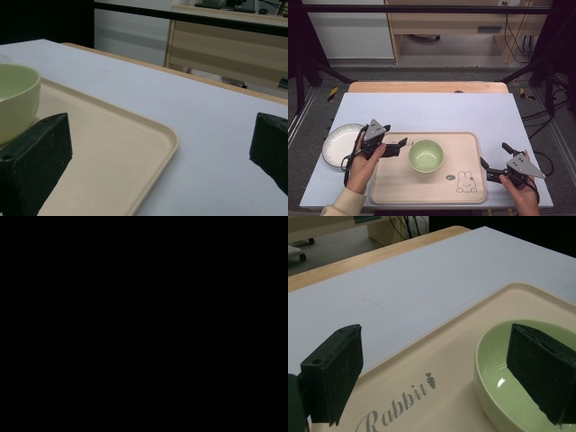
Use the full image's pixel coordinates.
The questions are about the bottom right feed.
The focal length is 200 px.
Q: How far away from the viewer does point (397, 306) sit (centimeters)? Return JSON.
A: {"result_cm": 30.8}
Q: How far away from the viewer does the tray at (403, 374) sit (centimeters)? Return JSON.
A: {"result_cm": 22.1}
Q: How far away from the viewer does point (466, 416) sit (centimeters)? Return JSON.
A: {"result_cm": 19.5}
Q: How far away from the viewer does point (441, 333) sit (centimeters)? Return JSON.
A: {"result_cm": 26.7}
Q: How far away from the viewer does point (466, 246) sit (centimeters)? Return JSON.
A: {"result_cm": 48.3}
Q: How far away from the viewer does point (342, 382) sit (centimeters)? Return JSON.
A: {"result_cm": 7.3}
